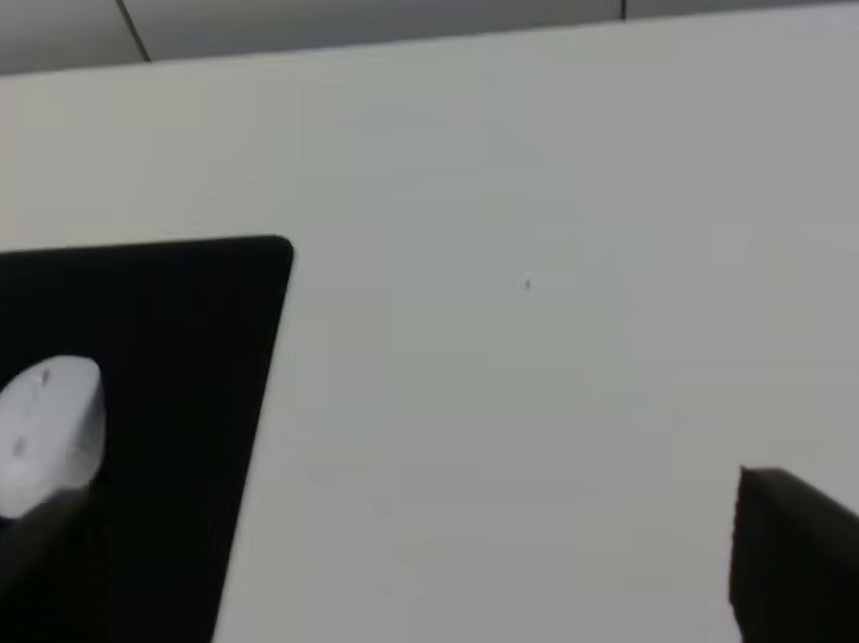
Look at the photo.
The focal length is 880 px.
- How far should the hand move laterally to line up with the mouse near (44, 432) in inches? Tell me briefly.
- 7.1 in left, more or less.
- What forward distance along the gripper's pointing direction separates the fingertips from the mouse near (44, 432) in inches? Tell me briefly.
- Close to 11.5 in.
